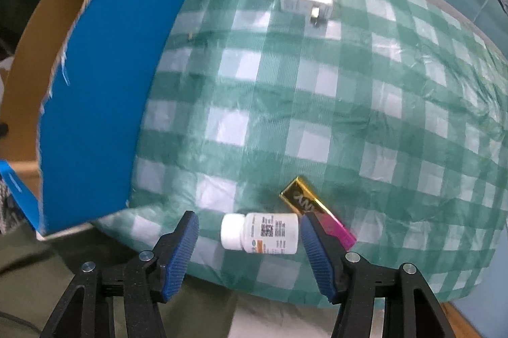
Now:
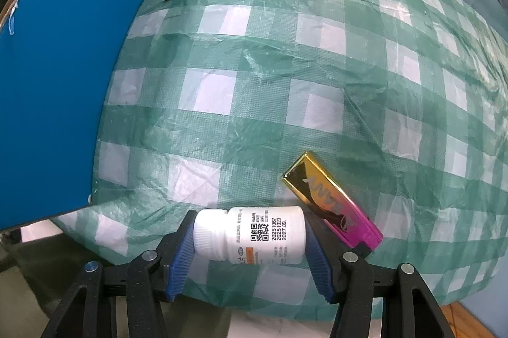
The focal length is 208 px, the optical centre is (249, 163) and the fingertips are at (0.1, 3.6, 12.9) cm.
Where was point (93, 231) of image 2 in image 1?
[128, 228]
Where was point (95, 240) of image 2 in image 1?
[130, 236]
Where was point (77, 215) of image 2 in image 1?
[114, 216]
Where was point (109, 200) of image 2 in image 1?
[145, 205]
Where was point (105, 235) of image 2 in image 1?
[140, 232]
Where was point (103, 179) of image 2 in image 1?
[140, 188]
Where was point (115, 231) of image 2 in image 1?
[149, 228]
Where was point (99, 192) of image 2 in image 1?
[136, 198]
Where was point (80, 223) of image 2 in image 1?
[116, 221]
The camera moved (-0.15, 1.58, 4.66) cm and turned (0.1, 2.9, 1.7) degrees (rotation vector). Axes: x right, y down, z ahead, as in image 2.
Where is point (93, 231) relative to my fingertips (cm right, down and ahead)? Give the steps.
Same point in image 1: (128, 228)
Lens distortion: too large to triangulate
Depth ≈ 13.7 cm
Right of the camera ≈ -13.6 cm
Down from the camera ≈ 6.0 cm
From the fingertips = (right, down, depth) - fingertips = (-13.6, 6.0, 13.7) - (0.1, 3.6, 12.9) = (-13.7, 2.4, 0.8) cm
If I closed now, would that point be between the fingertips? no
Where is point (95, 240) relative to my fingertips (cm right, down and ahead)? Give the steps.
Same point in image 1: (130, 236)
Lens distortion: too large to triangulate
Depth ≈ 13.7 cm
Right of the camera ≈ -13.5 cm
Down from the camera ≈ 6.8 cm
From the fingertips = (right, down, depth) - fingertips = (-13.5, 6.8, 13.7) - (0.1, 3.6, 12.9) = (-13.6, 3.2, 0.8) cm
If I closed now, would that point be between the fingertips? no
